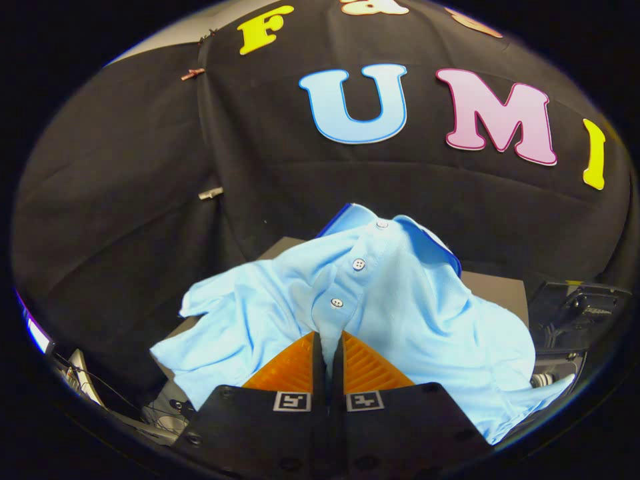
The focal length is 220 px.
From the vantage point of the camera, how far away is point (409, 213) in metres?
0.68

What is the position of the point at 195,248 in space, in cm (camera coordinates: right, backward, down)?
(-50.7, -78.3, 3.3)

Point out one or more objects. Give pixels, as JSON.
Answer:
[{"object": "light blue polo shirt", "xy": [405, 313]}]

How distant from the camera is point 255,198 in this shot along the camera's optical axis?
84.7cm

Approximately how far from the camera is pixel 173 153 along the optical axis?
2.047 ft

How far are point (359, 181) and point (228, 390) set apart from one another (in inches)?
27.69

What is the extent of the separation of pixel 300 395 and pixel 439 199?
27.62 inches

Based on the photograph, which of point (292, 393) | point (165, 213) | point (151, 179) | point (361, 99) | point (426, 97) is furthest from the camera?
point (165, 213)

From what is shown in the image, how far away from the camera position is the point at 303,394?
0.07 meters

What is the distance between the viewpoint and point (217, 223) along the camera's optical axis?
83.6 centimetres

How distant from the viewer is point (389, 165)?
2.013 feet

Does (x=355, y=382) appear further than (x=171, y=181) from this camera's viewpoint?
No

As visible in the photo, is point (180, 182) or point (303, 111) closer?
point (303, 111)

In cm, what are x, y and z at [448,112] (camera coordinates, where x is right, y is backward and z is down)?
(35.8, -43.9, -42.8)

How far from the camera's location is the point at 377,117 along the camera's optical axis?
53.4cm

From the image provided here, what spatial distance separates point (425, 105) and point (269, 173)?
1.982 ft

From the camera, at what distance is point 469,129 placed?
439 millimetres

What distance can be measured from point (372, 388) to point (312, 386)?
2.7 centimetres
